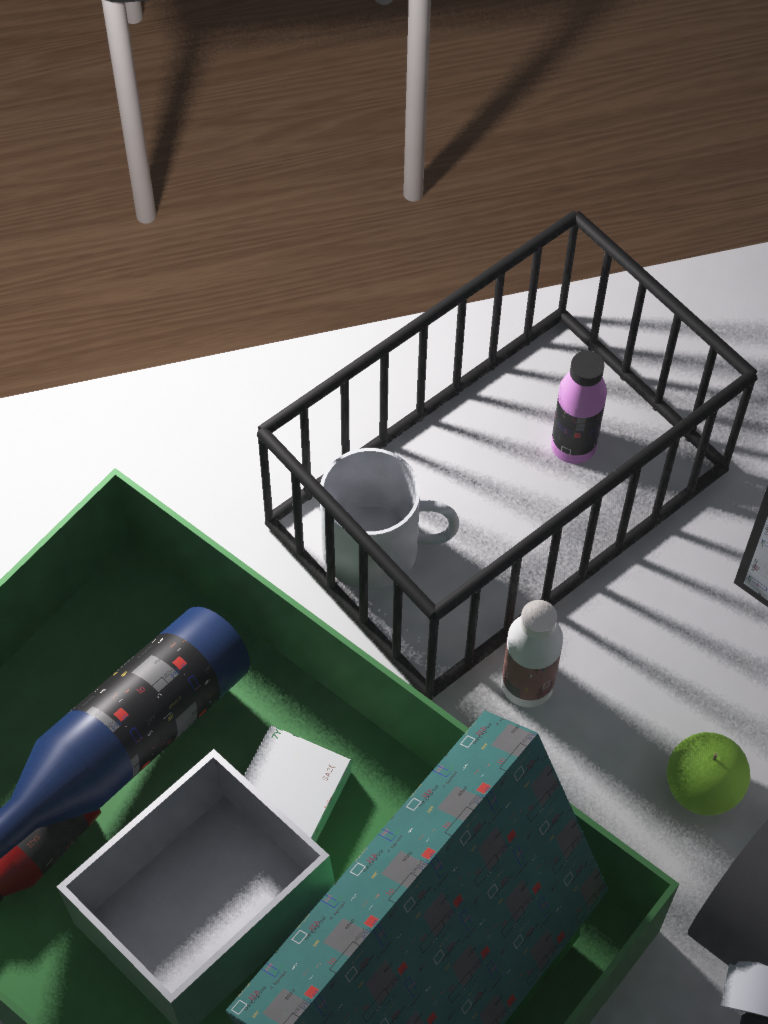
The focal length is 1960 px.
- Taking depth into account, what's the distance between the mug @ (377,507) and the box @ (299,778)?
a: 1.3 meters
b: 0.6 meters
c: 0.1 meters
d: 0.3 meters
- d: 0.3 meters
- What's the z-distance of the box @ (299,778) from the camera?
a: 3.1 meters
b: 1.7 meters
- b: 1.7 meters
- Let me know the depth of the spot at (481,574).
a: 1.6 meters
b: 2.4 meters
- a: 1.6 meters
